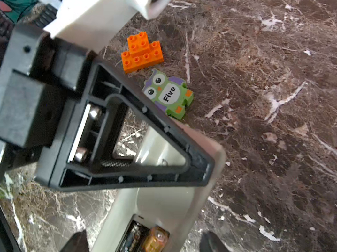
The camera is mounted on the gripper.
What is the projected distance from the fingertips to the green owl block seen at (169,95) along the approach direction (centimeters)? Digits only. 21.5
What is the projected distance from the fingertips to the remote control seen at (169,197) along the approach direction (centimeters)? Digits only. 3.0
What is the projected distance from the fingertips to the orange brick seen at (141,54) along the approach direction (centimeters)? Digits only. 27.9
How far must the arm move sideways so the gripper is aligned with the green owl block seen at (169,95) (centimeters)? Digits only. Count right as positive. +4.1
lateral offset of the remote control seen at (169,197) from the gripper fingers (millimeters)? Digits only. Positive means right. +17
